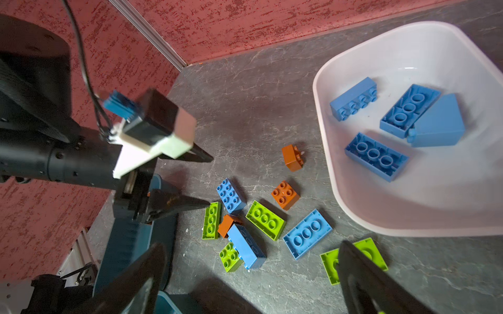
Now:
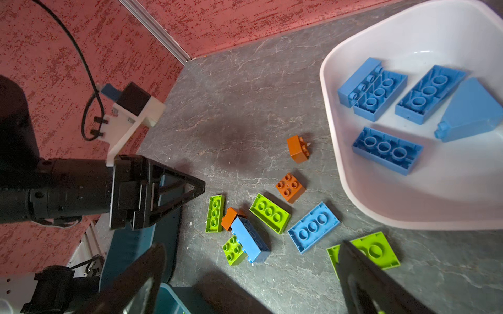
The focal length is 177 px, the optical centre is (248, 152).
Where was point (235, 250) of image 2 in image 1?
[232, 257]
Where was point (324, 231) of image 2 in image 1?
[317, 237]
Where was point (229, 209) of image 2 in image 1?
[225, 216]
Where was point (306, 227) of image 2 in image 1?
[300, 233]
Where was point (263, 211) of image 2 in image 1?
[259, 218]
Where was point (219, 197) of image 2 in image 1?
[216, 204]
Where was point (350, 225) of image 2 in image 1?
[342, 232]
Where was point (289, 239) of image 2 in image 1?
[284, 245]
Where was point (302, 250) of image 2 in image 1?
[296, 256]
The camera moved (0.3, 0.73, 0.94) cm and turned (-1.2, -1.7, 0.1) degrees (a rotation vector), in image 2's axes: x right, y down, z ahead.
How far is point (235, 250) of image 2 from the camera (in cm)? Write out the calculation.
Match in image 1: (232, 257)
Lens distortion: small, but non-square pixels can throw off triangulation
Depth by eye ~ 27.4 cm
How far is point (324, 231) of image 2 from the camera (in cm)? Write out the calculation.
Match in image 1: (317, 237)
Lens distortion: small
Without the rotation = (317, 237) rotated by (1.2, 1.7, -0.1) degrees = (323, 233)
Parallax in y = 233 - 231 = 2 px, too small to triangulate
Depth by eye ~ 22.9 cm
